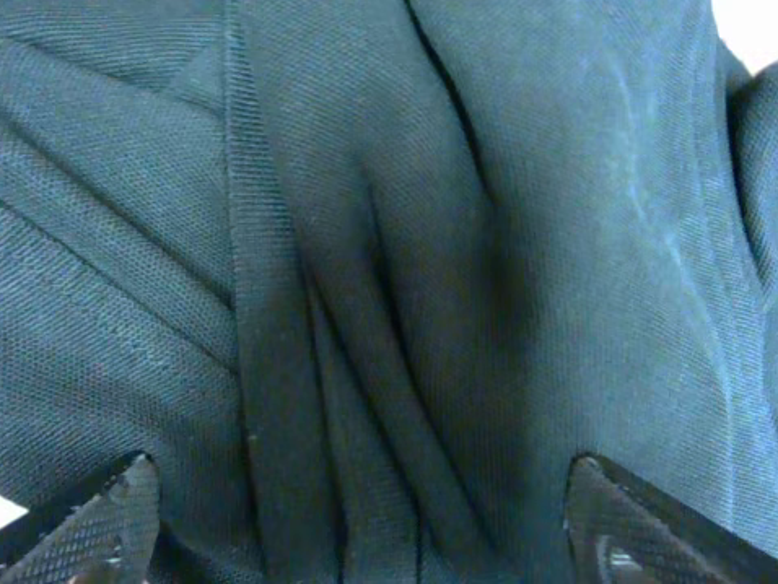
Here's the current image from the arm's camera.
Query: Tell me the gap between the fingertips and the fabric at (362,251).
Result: 0.045 m
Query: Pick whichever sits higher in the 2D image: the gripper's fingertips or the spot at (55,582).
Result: the gripper's fingertips
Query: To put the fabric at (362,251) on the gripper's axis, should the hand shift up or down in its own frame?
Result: up
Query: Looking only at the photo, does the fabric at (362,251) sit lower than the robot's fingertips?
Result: no
